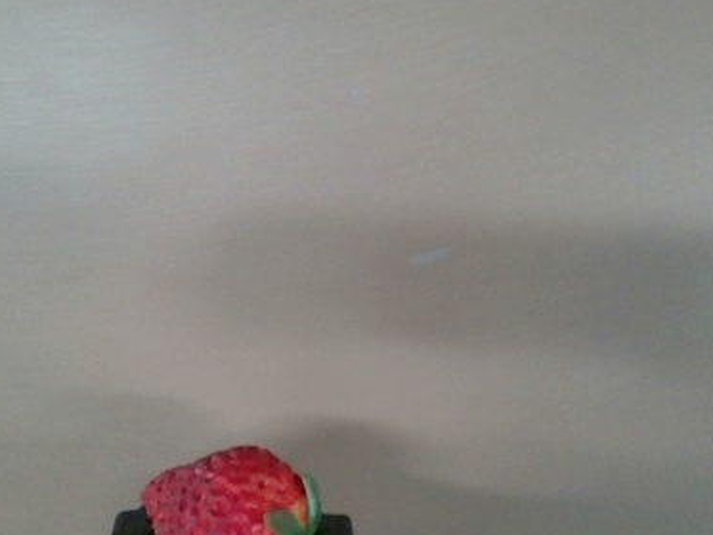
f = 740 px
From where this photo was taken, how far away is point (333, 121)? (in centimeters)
17.8
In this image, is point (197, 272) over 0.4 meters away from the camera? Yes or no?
No.
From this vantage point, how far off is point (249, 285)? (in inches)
7.3
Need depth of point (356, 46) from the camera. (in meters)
0.176
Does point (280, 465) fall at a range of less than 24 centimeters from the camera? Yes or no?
Yes.
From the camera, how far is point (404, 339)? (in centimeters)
18.5
